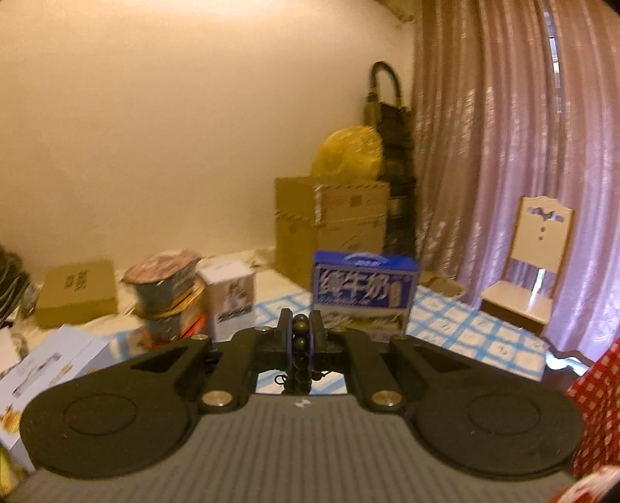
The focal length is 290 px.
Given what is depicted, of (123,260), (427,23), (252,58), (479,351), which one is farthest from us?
(427,23)

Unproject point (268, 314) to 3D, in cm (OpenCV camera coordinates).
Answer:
(-10.3, 21.8, 88.8)

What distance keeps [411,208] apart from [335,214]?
1.160 m

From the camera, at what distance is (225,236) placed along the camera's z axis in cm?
132.8

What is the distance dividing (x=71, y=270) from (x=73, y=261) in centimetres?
8.0

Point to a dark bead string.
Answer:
(300, 345)

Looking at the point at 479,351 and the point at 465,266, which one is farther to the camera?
the point at 465,266

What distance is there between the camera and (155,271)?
549 mm

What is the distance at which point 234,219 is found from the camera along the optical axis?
133.1cm

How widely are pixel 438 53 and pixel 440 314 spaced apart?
1778 mm

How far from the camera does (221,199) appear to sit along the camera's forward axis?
1.266 m

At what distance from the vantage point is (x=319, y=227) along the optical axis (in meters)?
0.977

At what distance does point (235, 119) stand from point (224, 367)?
51.68 inches

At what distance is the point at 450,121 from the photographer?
1.597m

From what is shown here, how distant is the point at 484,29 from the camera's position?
1.171m

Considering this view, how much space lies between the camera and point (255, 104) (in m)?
1.238

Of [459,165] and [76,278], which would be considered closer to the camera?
[76,278]

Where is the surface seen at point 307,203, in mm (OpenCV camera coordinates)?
(22, -145, 991)
